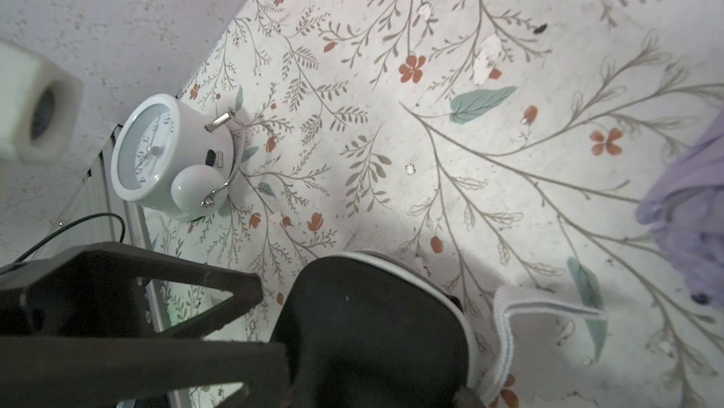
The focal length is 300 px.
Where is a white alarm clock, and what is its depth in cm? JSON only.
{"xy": [174, 154], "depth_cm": 21.0}
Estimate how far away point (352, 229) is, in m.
0.177
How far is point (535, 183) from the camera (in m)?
0.135
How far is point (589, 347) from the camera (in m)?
0.112
